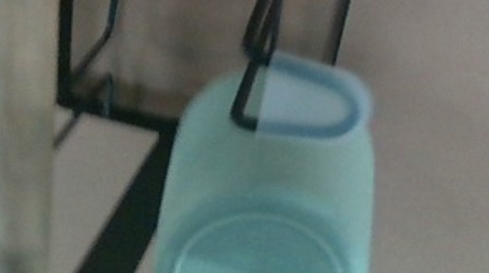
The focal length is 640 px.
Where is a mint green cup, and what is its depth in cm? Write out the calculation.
Pixel: (264, 237)
Edge pixels: (163, 201), (371, 216)
Apparent size = sqrt((371 - 163)^2 + (216 - 201)^2) = 209 px
Real size ≈ 6.4 cm
Distance from the camera = focal length * real size / apparent size = 640 * 6.4 / 209 = 19.6 cm
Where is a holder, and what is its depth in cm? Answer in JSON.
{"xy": [98, 38], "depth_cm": 31.1}
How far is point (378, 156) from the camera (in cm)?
32.4
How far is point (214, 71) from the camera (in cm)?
31.3
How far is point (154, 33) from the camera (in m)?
0.31
